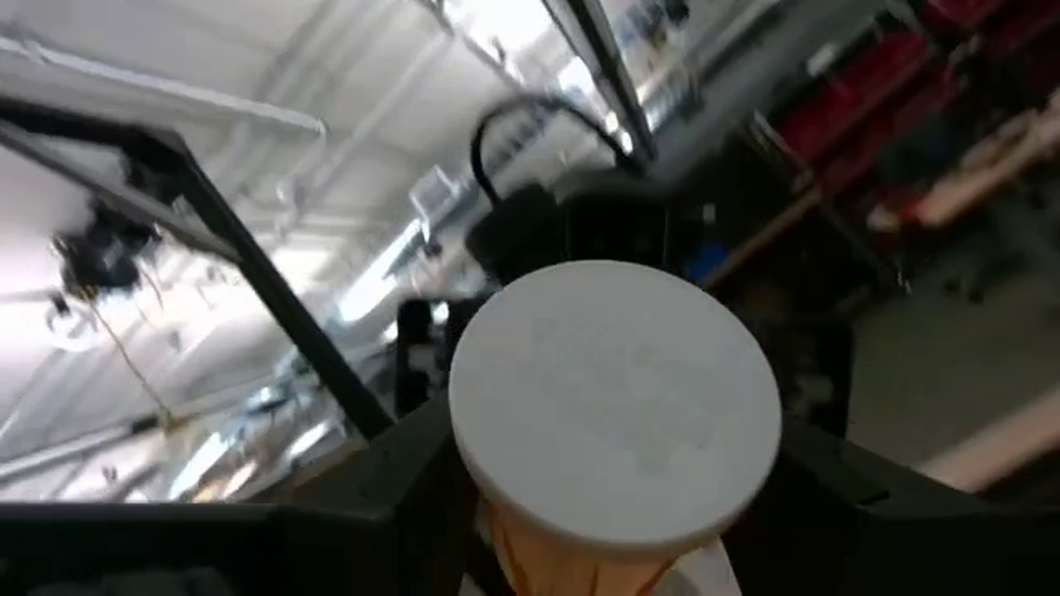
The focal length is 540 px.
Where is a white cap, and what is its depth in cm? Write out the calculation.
Pixel: (616, 403)
Opposite edges: (462, 339), (767, 470)
Size in the image = √((767 - 462)² + (470 - 339)²) = 332 px
Actual size ≈ 4.6 cm
Distance = focal length · actual size / size in the image = 540 · 4.6 / 332 = 7.5 cm
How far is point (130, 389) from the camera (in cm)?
354.7
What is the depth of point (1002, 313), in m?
2.676
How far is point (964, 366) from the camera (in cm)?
250.0
